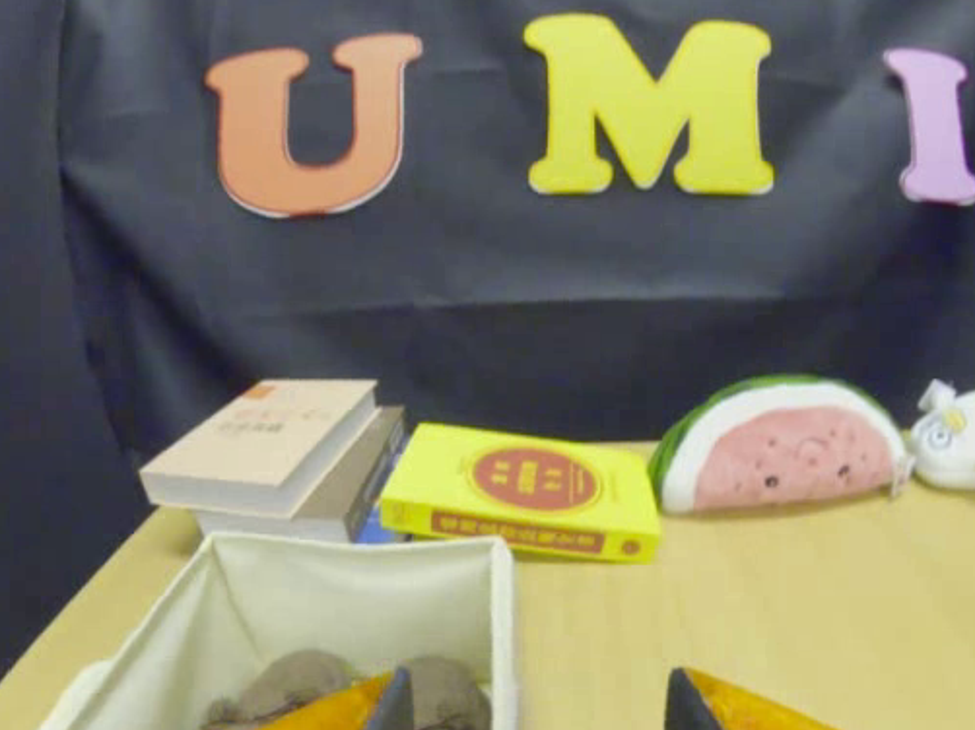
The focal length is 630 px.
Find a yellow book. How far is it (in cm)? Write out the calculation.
Pixel: (550, 494)
Endpoints: (391, 474), (656, 512)
Size in the image = √((656 - 391)² + (512 - 474)²) = 268 px
Actual size ≈ 25.8 cm
Depth = focal length · actual size / size in the image = 630 · 25.8 / 268 = 60.6 cm
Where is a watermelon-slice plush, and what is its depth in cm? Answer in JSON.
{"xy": [793, 439], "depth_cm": 62.1}
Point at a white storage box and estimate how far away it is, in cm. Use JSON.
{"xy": [387, 604], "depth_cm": 34.3}
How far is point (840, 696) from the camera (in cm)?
37.1
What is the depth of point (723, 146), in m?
0.816
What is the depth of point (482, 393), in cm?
94.3
